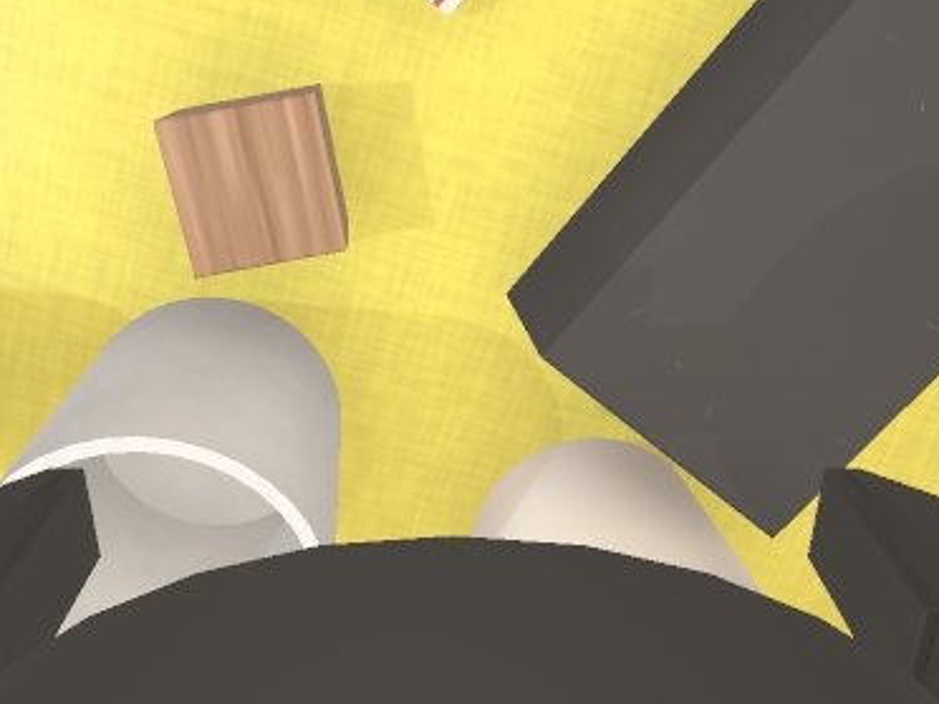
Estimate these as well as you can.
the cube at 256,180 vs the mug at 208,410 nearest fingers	The mug
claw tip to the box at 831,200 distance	128 millimetres
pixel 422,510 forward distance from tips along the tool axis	135 millimetres
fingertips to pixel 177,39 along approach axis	141 millimetres
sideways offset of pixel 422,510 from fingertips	9 millimetres left
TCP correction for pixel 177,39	68 millimetres left, then 46 millimetres up
